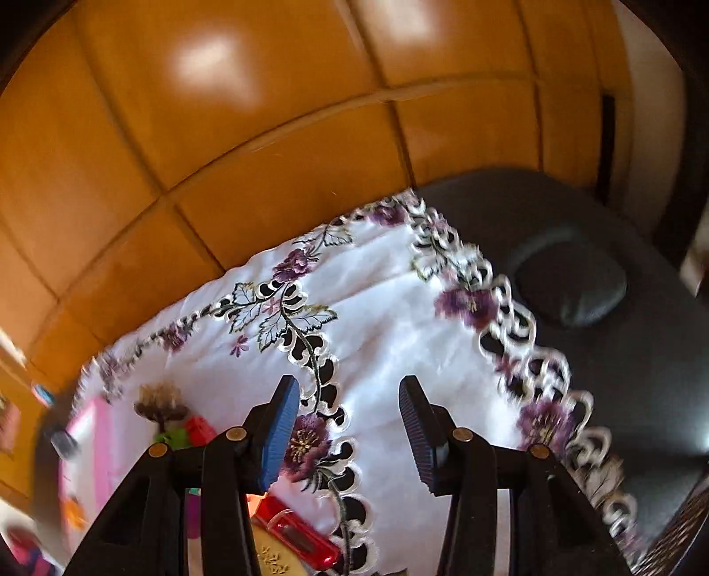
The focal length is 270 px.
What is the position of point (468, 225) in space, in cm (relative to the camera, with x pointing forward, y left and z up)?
(30.6, -14.9, 10.5)

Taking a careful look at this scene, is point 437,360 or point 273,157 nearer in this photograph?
point 437,360

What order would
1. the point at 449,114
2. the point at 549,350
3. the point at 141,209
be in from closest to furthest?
the point at 549,350, the point at 141,209, the point at 449,114

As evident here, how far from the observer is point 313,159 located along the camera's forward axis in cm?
38.1

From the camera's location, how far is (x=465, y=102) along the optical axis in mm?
354

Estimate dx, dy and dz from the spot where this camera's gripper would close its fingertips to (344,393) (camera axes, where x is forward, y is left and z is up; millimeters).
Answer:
(92, 4, -33)

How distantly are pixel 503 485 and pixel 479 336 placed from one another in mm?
166

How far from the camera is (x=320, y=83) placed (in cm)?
29.8

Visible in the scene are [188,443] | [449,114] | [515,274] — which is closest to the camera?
[188,443]

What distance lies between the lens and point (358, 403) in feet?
0.70

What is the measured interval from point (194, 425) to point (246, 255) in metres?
0.32

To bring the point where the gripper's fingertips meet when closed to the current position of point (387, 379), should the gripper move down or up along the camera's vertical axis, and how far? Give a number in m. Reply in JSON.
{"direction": "down", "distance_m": 0.021}

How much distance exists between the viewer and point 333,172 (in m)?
0.40

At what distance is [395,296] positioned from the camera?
271mm

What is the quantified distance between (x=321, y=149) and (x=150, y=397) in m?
0.41

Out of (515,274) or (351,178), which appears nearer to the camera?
(515,274)

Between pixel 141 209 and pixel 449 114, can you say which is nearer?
pixel 141 209

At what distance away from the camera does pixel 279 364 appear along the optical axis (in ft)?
0.87

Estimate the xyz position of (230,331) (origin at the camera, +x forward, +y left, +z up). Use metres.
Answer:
(0.317, 0.147, -0.027)

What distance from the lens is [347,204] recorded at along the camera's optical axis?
0.45 meters

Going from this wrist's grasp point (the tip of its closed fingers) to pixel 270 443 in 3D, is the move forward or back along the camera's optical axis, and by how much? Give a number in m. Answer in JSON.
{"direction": "back", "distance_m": 0.055}

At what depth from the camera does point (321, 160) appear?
38.4 cm

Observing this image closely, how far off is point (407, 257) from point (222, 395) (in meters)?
0.26

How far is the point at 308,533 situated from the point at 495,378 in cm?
17.9

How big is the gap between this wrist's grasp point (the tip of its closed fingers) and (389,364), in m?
0.10

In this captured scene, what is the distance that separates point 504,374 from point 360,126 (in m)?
0.40

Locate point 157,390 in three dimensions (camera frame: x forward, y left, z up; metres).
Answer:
(0.233, 0.208, -0.088)
